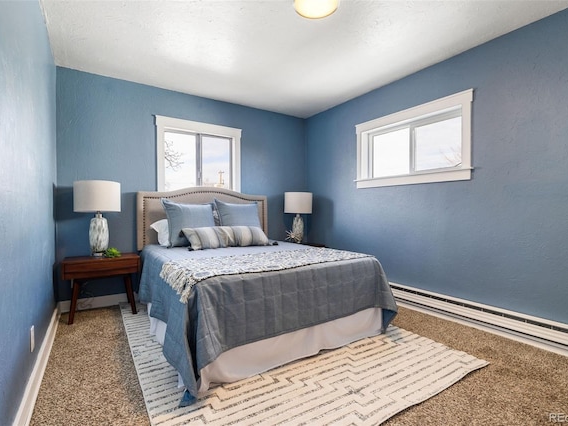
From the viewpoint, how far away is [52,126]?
293 cm

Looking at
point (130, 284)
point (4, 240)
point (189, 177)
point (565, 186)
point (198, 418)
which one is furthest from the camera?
point (189, 177)

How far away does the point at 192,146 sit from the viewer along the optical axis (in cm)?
412

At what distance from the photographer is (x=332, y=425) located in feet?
4.75

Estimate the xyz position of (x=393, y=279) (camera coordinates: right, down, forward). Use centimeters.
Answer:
(127, 77, 354)

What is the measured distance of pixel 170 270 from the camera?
2.20 metres

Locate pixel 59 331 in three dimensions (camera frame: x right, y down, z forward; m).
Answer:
(-1.87, 0.99, 2.64)

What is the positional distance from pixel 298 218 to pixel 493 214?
247cm

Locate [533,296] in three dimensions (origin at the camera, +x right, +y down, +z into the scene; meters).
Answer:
(1.99, 0.66, 2.39)

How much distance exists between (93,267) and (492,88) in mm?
3931

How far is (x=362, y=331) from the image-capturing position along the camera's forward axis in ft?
8.04

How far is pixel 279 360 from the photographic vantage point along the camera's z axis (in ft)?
6.67

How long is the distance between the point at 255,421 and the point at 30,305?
4.53 feet

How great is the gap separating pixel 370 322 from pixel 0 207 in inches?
93.9

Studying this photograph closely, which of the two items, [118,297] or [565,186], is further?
[118,297]

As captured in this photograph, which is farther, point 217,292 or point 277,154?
point 277,154

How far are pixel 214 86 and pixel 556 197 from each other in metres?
3.53

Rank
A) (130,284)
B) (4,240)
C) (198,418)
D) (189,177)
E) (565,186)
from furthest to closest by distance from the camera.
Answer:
(189,177), (130,284), (565,186), (198,418), (4,240)

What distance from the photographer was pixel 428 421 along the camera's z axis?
4.80 feet

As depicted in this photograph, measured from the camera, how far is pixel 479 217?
2747 millimetres

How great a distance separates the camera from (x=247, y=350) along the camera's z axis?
1906mm

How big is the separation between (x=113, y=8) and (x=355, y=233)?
3.34 meters
